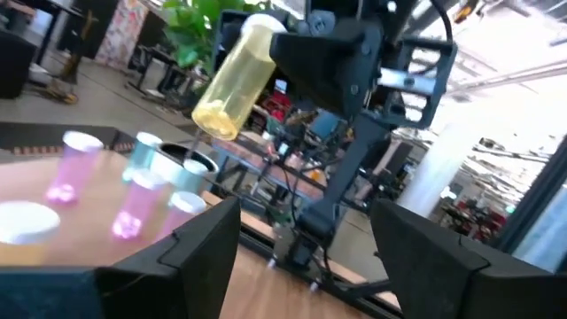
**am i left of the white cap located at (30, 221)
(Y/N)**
N

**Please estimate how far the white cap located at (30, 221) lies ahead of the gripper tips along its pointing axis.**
2.3 centimeters

